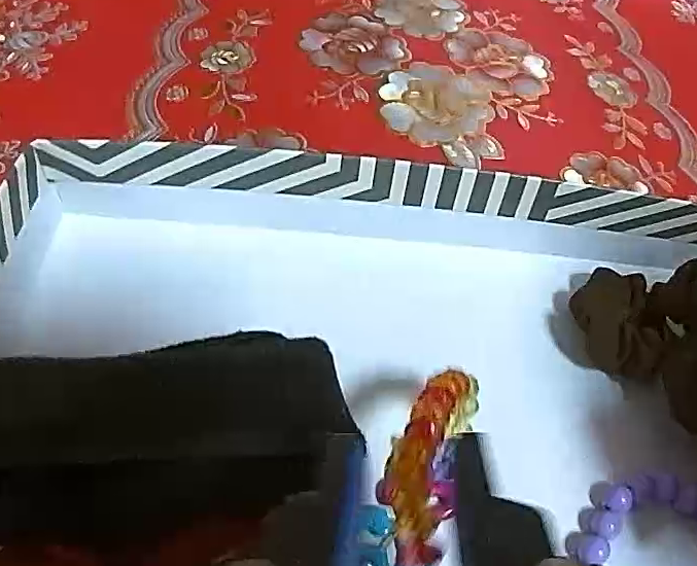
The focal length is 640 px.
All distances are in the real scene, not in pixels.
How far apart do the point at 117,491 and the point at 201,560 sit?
0.026 meters

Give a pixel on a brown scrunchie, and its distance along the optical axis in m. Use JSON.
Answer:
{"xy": [657, 320], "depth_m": 0.193}

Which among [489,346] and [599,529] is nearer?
[599,529]

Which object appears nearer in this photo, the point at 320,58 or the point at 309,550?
the point at 309,550

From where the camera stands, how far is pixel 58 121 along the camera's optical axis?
0.855ft

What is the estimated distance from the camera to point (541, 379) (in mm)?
196

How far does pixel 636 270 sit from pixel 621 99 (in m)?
0.127

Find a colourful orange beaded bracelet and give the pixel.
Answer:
[426, 424]

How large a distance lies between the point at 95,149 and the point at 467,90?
0.586ft

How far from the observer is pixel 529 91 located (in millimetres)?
299

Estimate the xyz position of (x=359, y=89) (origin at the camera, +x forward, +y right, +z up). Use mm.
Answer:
(286, 4, 90)

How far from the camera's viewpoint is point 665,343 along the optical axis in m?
0.188

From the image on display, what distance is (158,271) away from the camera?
211 mm

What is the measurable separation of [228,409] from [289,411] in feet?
0.050

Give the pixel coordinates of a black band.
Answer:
(141, 424)

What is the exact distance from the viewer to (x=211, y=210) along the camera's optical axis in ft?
0.694

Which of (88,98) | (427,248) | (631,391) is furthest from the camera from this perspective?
(88,98)

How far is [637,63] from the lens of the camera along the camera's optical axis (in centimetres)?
33.0

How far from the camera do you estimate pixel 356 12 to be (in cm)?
32.8

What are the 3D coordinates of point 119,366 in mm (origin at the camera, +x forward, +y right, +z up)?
(152, -58, -21)

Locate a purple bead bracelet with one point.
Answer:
[657,505]
